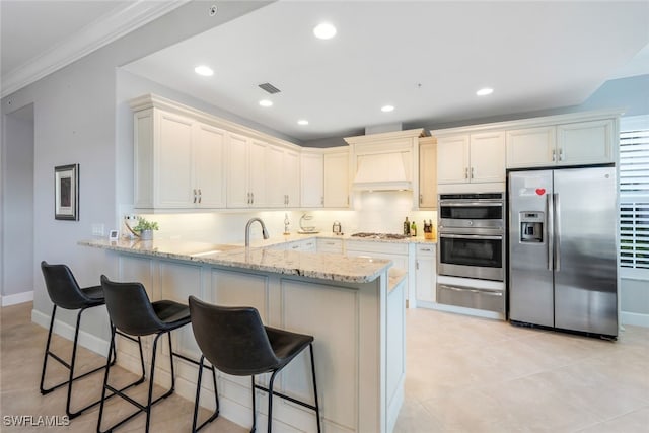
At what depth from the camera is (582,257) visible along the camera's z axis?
3107 millimetres

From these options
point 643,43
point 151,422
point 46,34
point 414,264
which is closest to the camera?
point 151,422

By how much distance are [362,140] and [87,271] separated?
388 cm

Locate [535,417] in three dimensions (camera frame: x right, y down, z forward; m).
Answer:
(1.44, 1.36, 1.92)

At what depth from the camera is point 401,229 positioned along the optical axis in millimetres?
4684

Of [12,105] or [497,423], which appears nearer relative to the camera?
[497,423]

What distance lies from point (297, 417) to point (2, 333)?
3780mm

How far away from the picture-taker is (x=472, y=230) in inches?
143

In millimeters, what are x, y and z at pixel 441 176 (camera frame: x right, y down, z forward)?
(1606, -542, 3875)

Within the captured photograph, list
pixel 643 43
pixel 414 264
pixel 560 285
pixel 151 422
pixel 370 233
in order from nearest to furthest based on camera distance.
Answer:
1. pixel 151 422
2. pixel 643 43
3. pixel 560 285
4. pixel 414 264
5. pixel 370 233

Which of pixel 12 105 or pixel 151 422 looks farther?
pixel 12 105

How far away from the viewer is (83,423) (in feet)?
6.16

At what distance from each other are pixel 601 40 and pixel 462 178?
1.81 metres

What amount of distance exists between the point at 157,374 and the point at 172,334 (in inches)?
15.9

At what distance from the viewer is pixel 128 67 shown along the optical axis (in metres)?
2.64

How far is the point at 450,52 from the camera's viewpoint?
7.80 ft

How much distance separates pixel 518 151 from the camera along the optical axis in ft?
11.4

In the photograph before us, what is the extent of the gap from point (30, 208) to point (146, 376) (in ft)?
12.2

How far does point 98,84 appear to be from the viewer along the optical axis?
2.75m

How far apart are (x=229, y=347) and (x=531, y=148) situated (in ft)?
12.8

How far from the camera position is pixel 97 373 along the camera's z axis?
2428 mm

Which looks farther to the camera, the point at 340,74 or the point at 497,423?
the point at 340,74

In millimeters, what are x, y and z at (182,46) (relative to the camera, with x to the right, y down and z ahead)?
(-1153, -1379, 2287)
